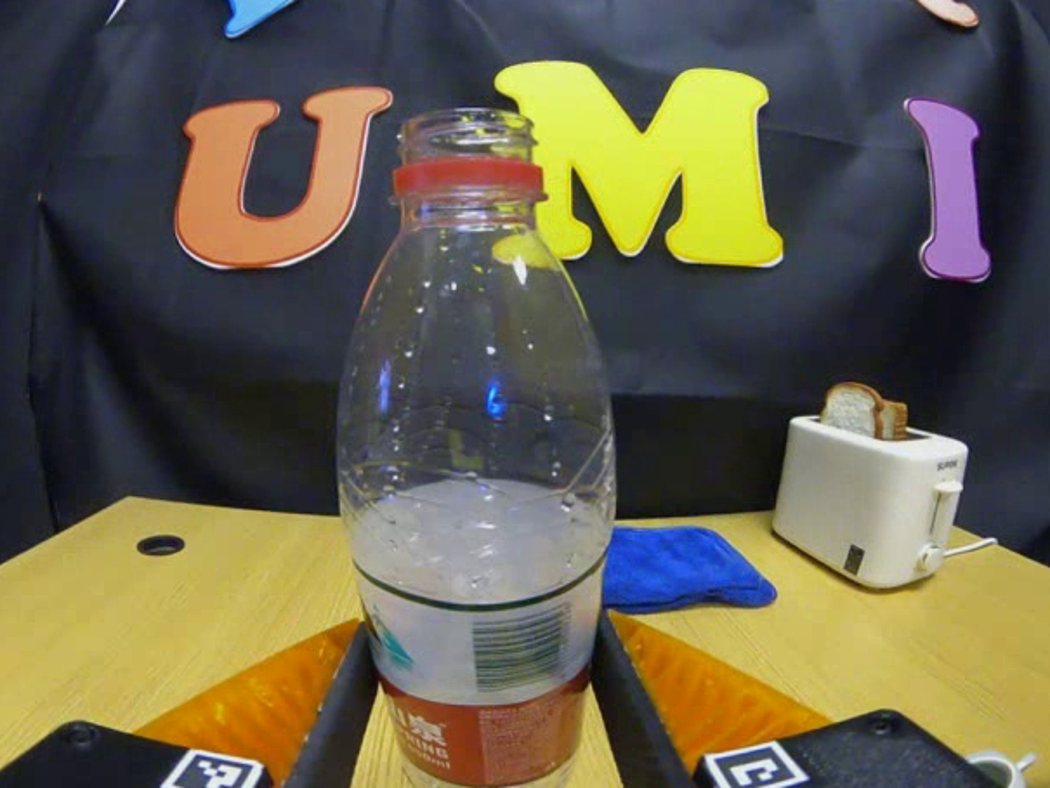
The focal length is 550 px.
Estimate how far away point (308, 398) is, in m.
0.610
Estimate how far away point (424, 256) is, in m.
0.100
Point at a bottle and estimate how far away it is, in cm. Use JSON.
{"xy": [472, 384], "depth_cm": 9.6}
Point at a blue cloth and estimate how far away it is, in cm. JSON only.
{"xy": [674, 563], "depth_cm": 44.6}
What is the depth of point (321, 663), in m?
0.117
